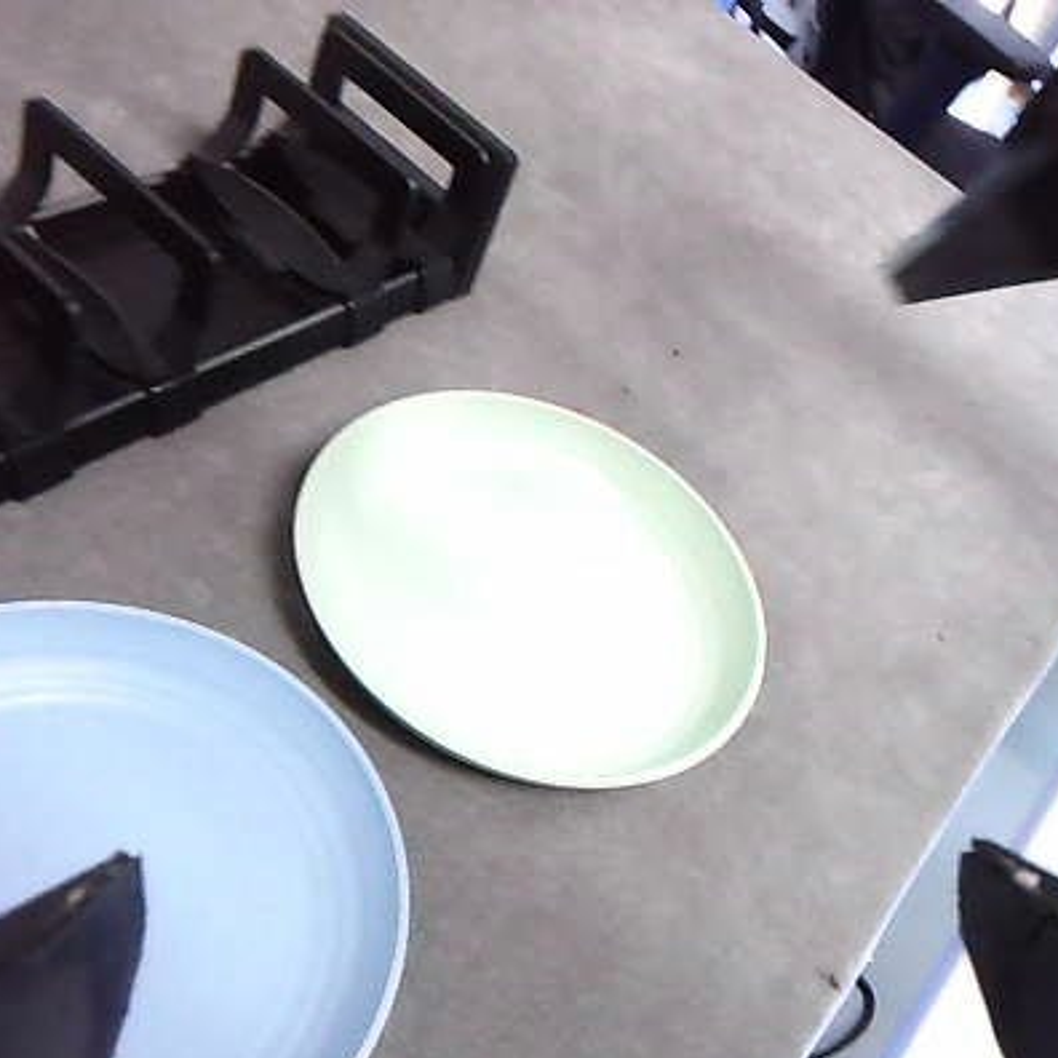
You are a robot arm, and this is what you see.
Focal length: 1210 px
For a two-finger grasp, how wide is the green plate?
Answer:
20.2cm
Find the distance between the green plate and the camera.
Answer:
50.9cm
